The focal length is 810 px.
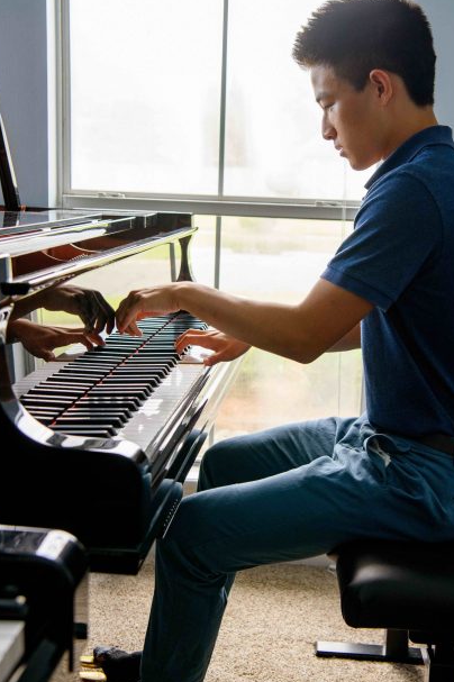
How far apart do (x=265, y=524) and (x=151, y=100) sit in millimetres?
1747

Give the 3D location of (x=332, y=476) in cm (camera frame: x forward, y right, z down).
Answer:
(143, 19, 24)

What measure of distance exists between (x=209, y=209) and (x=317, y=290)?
1.36 metres

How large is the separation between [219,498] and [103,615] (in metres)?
1.04

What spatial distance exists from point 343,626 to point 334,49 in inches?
62.4

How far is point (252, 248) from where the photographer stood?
8.94 ft

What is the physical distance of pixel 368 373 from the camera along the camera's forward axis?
1.53 meters

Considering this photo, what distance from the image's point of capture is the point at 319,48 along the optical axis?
154 cm

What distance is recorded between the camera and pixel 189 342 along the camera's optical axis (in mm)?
1803

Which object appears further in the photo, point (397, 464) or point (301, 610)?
point (301, 610)

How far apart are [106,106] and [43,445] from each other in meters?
1.97

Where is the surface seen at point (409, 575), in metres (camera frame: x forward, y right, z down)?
(1.27, 0.29, 0.37)

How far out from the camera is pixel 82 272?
130 centimetres

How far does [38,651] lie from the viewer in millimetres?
724

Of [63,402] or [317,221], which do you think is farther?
[317,221]

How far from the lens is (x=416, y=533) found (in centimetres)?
138

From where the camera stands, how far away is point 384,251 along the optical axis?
1343mm

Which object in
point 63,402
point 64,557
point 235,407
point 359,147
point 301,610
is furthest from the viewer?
point 235,407

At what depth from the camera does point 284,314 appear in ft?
4.68

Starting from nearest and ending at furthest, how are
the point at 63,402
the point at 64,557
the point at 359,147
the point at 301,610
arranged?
the point at 64,557 < the point at 63,402 < the point at 359,147 < the point at 301,610

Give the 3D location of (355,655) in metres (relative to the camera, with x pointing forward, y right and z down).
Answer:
(2.14, 0.34, 0.84)

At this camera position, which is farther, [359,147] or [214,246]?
[214,246]

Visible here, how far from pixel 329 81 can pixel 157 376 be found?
2.13ft
